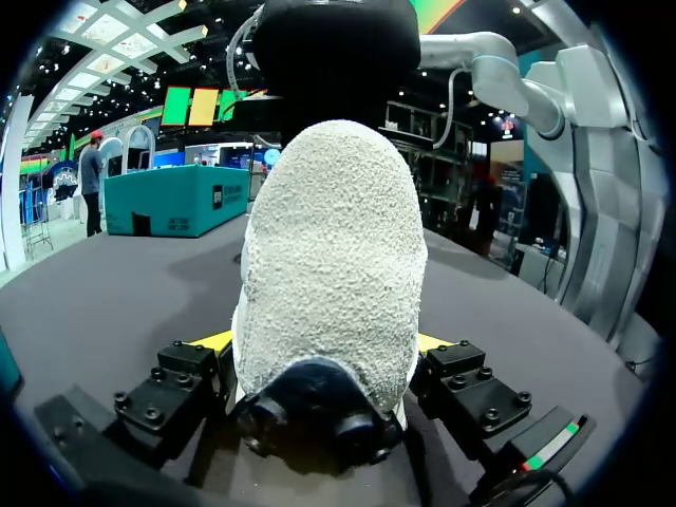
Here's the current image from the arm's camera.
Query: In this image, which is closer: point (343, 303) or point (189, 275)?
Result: Point (343, 303)
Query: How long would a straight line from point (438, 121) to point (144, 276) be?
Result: 116.7 in
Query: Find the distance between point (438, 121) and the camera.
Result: 84.6 in
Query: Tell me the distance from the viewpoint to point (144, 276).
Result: 8.1 in
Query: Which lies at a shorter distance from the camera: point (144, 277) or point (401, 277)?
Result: Point (401, 277)
